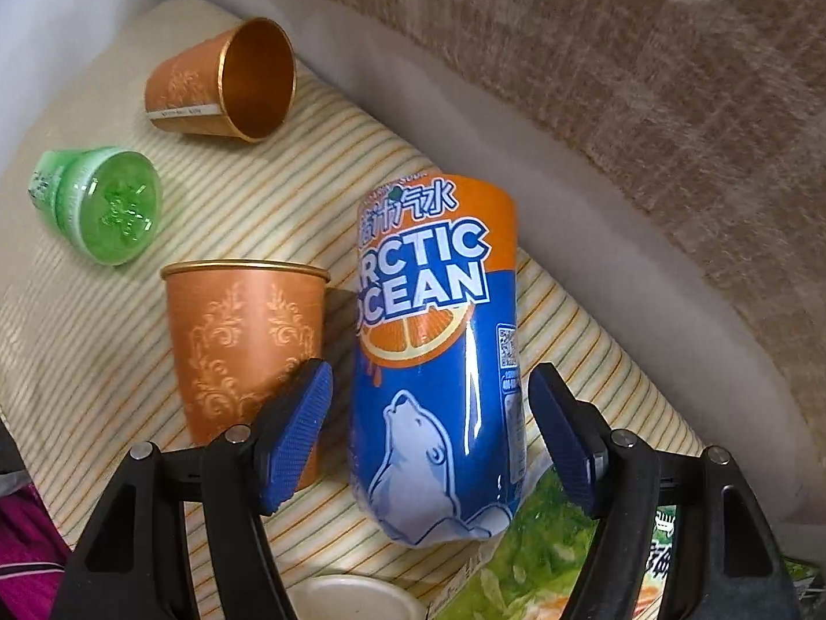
Question: width of the blue bottle? (Unit: cm) Roughly is fine. Digits only.
Answer: 5

Question: Work out how far the blue bottle is from the camera's viewpoint. (Unit: cm) Roughly is fine. Digits only.
Answer: 10

